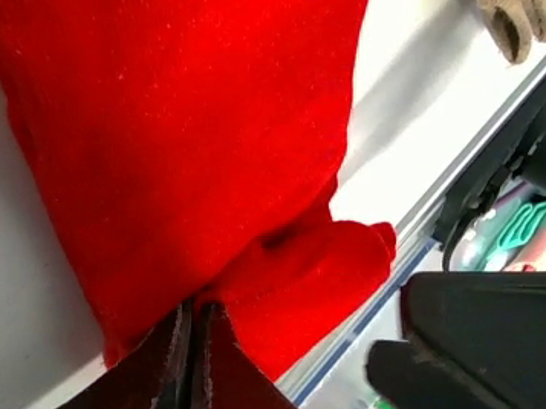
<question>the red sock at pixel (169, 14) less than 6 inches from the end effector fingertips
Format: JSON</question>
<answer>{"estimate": true}</answer>
